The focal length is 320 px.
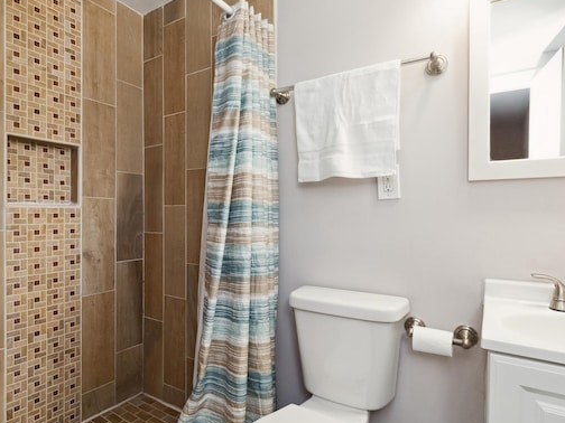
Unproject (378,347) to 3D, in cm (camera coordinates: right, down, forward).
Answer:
(33, 47, 112)

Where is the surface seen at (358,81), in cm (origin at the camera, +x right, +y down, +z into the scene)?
(29, -51, 126)

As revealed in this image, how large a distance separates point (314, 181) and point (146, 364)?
1.52 meters

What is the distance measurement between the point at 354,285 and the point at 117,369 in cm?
145

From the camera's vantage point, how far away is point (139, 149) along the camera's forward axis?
1950mm

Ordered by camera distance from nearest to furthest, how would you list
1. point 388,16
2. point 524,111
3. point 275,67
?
point 524,111
point 388,16
point 275,67

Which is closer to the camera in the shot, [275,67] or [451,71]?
[451,71]

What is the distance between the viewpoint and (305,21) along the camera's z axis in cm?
142

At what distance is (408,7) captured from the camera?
1.20 metres

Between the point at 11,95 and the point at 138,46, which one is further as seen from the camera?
the point at 138,46

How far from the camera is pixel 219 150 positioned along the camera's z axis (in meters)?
1.36

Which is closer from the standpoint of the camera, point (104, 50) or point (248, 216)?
point (248, 216)

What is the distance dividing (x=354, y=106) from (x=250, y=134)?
43cm

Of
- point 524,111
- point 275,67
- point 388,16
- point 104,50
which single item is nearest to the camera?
point 524,111

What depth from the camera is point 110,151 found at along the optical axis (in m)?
1.79

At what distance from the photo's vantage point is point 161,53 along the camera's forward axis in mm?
1886

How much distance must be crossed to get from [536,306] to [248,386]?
110 centimetres

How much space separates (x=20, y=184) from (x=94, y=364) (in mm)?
997

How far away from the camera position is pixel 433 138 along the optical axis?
1175mm

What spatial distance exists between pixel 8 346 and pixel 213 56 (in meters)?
1.66

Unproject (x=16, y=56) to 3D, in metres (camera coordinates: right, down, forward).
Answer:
(-1.19, -0.69, 1.42)

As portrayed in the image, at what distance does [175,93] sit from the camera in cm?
183

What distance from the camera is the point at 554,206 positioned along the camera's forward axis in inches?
39.2
